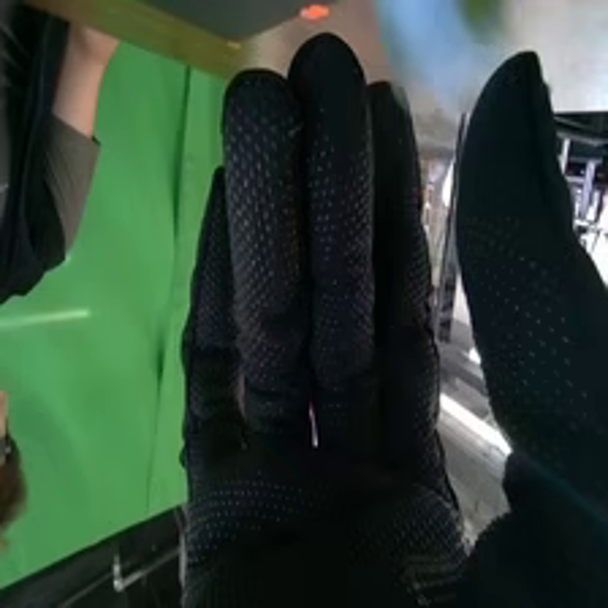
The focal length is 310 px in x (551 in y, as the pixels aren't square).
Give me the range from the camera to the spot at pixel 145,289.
111.5 cm
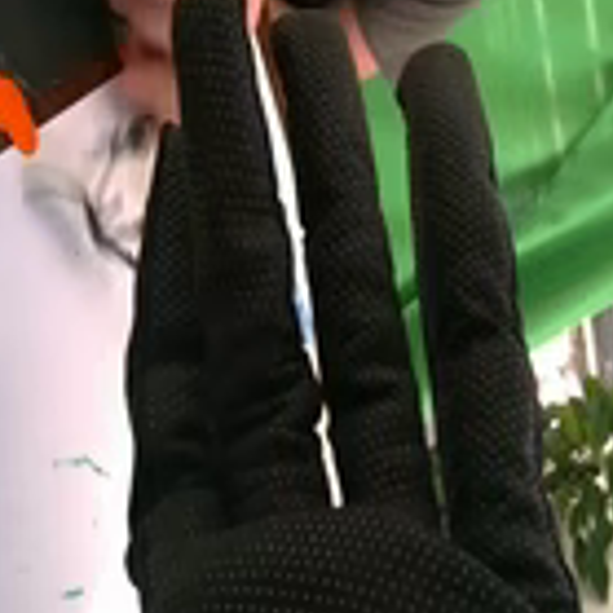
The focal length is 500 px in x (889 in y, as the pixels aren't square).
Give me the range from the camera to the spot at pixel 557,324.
143.8 cm
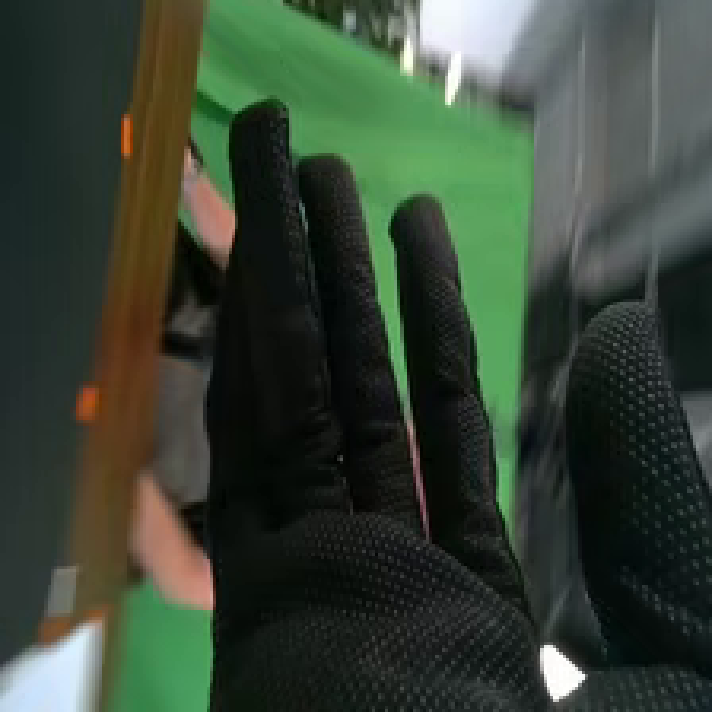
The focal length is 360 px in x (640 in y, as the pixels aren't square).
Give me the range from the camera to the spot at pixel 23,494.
26.8 cm
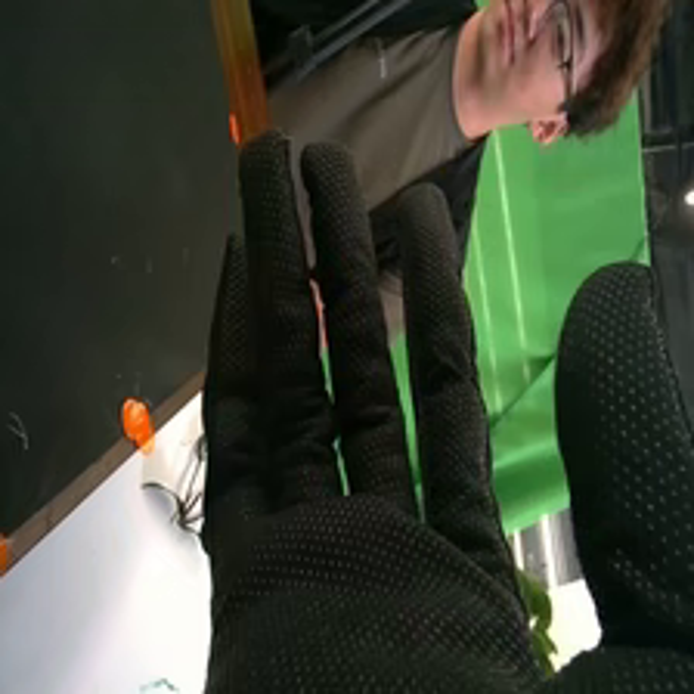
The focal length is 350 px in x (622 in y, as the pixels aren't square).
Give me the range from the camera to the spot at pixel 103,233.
19.4 cm
